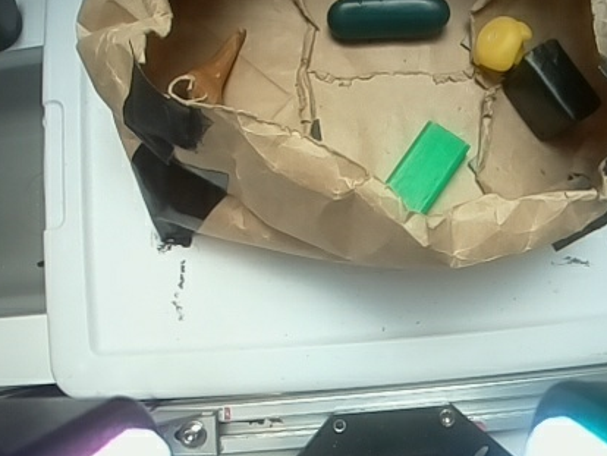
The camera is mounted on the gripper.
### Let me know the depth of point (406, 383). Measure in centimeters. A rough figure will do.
29 centimeters.

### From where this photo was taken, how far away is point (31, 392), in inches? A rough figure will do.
The camera is 13 inches from point (31, 392).

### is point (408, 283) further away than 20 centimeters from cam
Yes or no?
Yes.

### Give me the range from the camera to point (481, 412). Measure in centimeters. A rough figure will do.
The depth is 28 centimeters.

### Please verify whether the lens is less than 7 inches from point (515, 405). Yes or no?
No.

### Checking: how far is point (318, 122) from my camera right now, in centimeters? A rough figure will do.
The depth is 31 centimeters.

